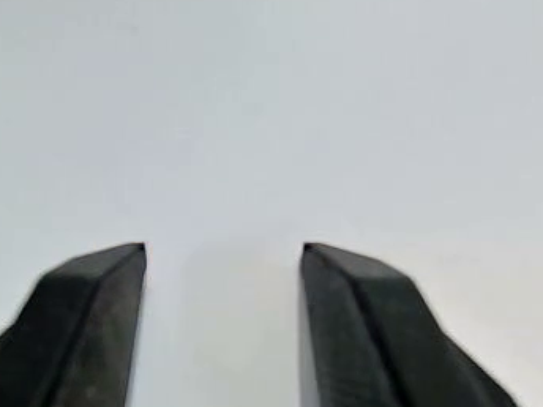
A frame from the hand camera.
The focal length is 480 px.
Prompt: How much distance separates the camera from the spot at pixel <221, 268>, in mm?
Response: about 106mm

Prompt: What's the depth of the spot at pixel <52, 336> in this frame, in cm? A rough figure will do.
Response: about 6cm

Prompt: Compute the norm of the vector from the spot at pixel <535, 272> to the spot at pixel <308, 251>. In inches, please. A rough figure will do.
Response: about 2in

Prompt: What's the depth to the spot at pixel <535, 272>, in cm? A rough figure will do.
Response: about 10cm

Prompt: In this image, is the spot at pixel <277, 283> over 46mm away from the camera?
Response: yes

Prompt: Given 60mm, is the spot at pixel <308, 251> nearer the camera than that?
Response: no

